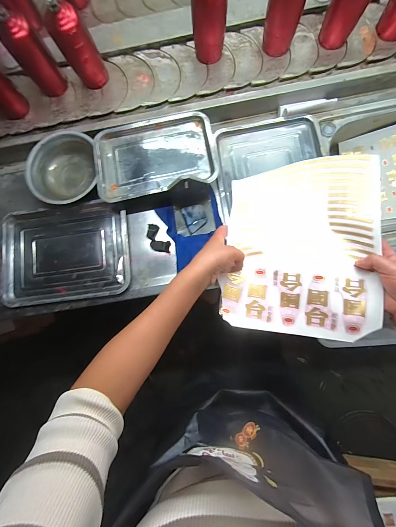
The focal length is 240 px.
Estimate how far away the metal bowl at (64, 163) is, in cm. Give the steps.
Opposite edges: (60, 131), (60, 205)
Actual span ≈ 19.8 cm
Span in pixels = 205 - 131 = 74 px
Depth = focal length · actual span / span in pixels = 240 · 19.8 / 74 = 64.2 cm
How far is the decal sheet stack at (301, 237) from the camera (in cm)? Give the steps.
Opposite edges: (329, 156), (330, 340)
Actual span ≈ 33.3 cm
Span in pixels = √((330 - 329)² + (340 - 156)²) = 184 px
Depth = focal length · actual span / span in pixels = 240 · 33.3 / 184 = 43.4 cm
